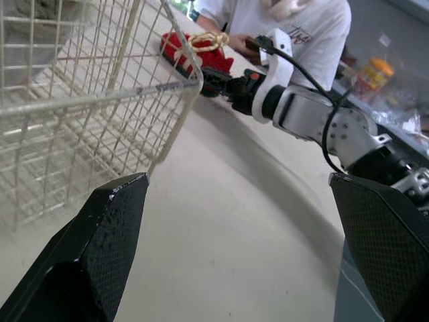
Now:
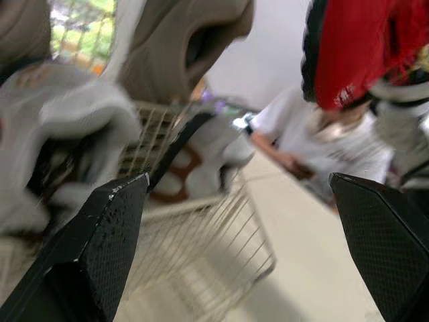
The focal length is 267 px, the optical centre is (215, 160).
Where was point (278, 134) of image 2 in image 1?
[228, 16]
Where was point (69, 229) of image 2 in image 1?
on the gripper
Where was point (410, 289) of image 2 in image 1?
on the gripper
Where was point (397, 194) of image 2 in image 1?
on the gripper
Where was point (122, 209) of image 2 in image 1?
on the gripper
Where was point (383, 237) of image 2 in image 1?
on the gripper
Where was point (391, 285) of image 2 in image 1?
on the gripper
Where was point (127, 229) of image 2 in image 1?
on the gripper
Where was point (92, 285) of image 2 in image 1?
on the gripper
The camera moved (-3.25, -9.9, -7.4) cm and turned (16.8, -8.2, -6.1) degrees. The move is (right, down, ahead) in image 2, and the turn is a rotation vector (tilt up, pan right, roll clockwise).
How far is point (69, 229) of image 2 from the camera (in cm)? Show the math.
Match in image 1: it moves with the camera, so can't triangulate
Depth ≈ 6.3 cm
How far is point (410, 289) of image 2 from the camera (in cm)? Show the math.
Match in image 1: it moves with the camera, so can't triangulate
Depth ≈ 6.0 cm
